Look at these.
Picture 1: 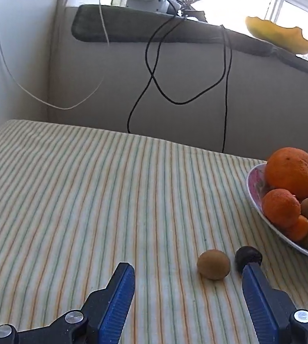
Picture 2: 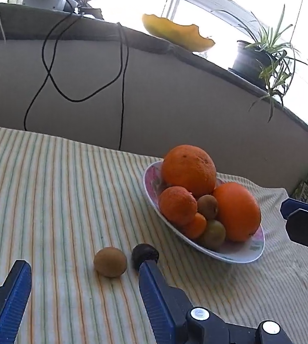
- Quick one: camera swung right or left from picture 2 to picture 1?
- left
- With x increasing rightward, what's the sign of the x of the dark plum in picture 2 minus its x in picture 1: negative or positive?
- negative
